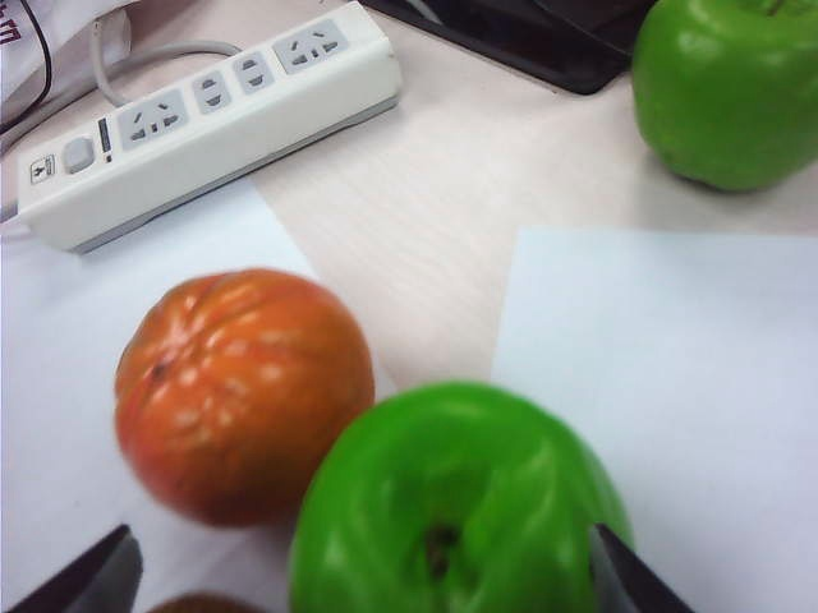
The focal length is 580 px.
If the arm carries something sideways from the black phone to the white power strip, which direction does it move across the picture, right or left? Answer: left
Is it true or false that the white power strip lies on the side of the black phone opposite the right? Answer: true
